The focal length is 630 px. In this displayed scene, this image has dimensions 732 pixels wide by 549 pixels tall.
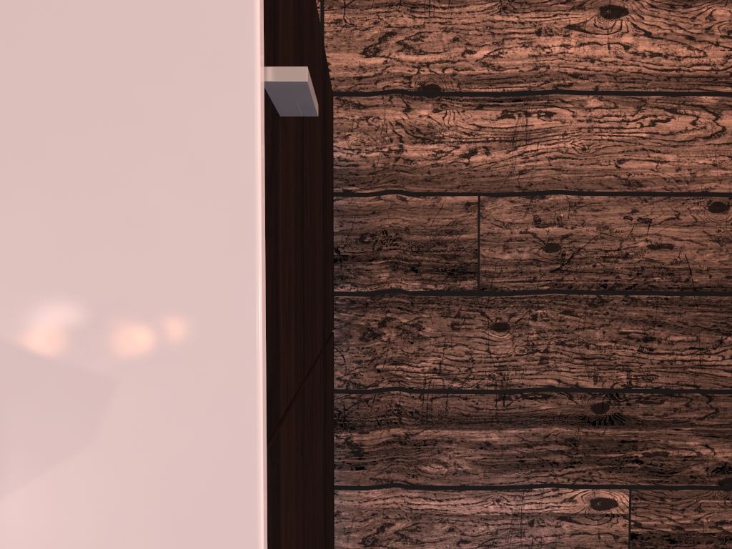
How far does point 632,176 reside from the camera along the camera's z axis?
1.23 metres

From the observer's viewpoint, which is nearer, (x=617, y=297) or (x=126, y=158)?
(x=126, y=158)

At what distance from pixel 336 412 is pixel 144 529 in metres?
0.95

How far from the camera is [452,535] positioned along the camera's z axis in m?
1.27

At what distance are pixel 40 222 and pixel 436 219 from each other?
984mm

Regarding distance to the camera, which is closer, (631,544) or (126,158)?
(126,158)

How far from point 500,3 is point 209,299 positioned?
1147mm

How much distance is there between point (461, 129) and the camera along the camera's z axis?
123 cm

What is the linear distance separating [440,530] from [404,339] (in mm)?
392

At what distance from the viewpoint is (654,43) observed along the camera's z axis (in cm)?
123

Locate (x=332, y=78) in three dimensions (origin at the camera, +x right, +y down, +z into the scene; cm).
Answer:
(-7, -43, 123)

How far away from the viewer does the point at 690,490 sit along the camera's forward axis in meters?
1.26

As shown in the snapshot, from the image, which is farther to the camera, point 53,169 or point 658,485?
point 658,485

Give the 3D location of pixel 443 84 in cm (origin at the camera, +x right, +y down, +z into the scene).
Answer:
(15, -42, 123)

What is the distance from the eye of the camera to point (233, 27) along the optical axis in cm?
29

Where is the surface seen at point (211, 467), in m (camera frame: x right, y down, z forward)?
(-0.07, 0.08, 0.30)

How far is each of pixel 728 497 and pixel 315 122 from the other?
114cm

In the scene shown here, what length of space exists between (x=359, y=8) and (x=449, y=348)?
68 centimetres

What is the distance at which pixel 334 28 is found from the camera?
48.4 inches

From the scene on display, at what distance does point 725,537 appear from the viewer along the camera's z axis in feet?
4.16

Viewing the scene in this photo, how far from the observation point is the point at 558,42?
1.23 m
